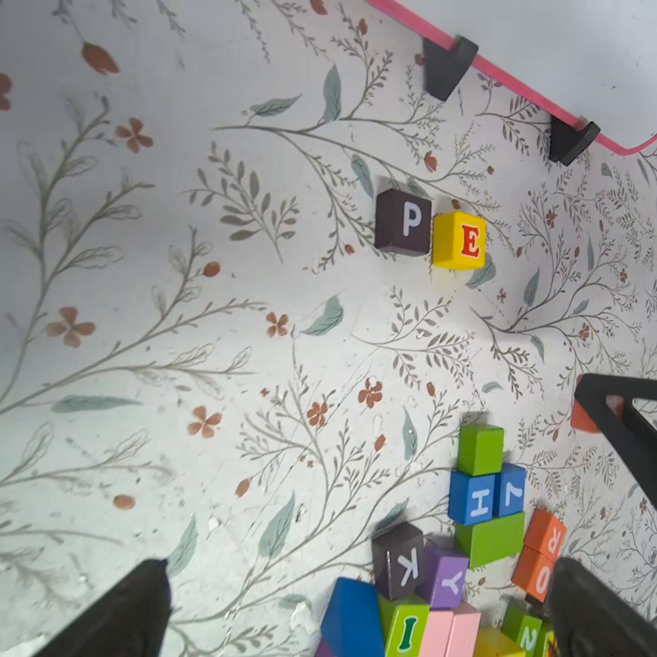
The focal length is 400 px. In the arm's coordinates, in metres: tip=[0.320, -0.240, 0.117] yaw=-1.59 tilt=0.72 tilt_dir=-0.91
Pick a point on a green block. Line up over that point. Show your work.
Green block: pixel (489, 541)
Where the gripper would land: (238, 456)
Gap right in the picture ≈ 0.169 m
Gap up in the picture ≈ -0.082 m
Picture right, in the arm's axes = (cos(yaw), sin(yaw)) = (cos(-1.59), sin(-1.59)) = (-0.019, -1.000)
Picture up, in the arm's axes = (-sin(yaw), cos(yaw)) = (1.000, -0.019)
Move = gap right × picture right + gap up × picture up = 0.169 × (-0.019, -1.000) + (-0.082) × (1.000, -0.019) = (-0.085, -0.167) m
Goal = tip + move = (0.320, -0.240) + (-0.085, -0.167) = (0.235, -0.407) m
Distance to move = √((-0.085)² + (-0.167)²) = 0.187 m
Already lined up (within 0.02 m)? 0.187 ≥ 0.02, so no
